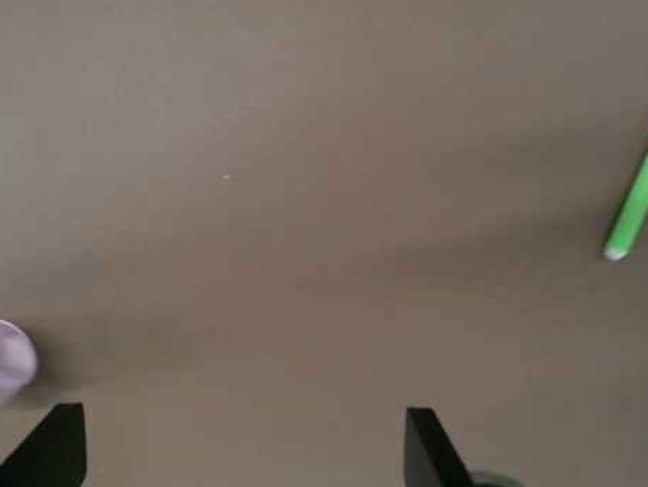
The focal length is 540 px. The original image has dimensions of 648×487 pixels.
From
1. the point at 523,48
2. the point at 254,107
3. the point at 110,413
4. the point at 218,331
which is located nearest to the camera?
the point at 523,48

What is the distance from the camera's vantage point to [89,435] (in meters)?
0.586

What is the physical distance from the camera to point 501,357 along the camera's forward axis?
507 millimetres

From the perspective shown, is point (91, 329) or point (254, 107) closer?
point (254, 107)

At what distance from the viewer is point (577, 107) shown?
43.8cm

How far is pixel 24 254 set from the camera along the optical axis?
530 mm

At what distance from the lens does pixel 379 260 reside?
49.2 cm

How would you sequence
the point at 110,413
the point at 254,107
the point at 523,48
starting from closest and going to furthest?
the point at 523,48, the point at 254,107, the point at 110,413

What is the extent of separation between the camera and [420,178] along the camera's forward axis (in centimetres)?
46.7

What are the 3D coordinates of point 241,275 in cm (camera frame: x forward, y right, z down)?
(51.1, -7.8, 3.0)

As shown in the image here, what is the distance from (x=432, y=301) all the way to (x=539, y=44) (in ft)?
0.754

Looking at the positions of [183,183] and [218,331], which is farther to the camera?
[218,331]

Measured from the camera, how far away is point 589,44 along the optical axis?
423 mm

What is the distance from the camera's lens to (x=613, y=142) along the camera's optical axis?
0.443 meters

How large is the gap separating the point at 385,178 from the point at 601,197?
0.175 metres

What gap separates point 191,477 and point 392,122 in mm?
427

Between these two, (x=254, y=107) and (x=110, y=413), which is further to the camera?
(x=110, y=413)

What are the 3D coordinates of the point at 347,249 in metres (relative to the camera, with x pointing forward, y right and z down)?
(0.492, 0.020, 0.005)

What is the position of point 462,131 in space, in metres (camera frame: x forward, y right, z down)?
(0.452, 0.113, -0.093)

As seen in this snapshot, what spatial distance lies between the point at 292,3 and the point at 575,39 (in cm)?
22.4

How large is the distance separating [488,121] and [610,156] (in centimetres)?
10.0

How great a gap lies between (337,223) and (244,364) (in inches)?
6.76

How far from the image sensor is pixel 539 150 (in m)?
0.450
